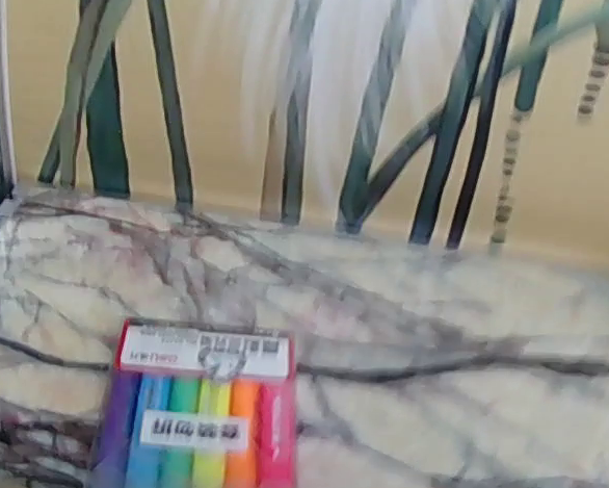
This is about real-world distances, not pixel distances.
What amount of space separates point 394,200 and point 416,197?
16 millimetres

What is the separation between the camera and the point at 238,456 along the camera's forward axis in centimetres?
30.5

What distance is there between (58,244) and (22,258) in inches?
1.08

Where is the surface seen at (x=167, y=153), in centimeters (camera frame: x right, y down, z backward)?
(-10.1, -6.6, -50.2)

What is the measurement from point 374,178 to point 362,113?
51mm

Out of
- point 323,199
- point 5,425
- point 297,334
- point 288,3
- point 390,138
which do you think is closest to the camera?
point 5,425

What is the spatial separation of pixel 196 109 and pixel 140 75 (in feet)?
0.156

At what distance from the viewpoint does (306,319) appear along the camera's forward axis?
16.09 inches

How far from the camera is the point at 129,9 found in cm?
44.2

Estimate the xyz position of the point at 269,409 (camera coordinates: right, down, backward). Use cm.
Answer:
(-1.8, 7.9, -32.9)

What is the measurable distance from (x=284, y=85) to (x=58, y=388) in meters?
0.246

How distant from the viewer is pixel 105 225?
458mm

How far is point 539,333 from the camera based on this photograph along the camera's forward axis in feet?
1.374

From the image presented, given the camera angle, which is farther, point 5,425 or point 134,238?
point 134,238

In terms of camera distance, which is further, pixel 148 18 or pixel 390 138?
pixel 390 138

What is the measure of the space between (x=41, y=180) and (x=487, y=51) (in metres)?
0.351

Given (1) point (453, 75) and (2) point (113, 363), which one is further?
(1) point (453, 75)

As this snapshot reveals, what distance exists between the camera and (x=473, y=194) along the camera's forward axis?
1.617 feet

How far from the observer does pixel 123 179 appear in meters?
0.519

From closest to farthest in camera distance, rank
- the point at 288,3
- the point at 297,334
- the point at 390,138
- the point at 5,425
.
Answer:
1. the point at 5,425
2. the point at 297,334
3. the point at 288,3
4. the point at 390,138

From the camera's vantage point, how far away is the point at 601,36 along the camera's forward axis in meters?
0.415

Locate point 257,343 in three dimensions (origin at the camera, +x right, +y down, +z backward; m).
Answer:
(-0.025, 0.052, -0.362)

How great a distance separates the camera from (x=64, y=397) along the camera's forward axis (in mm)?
336
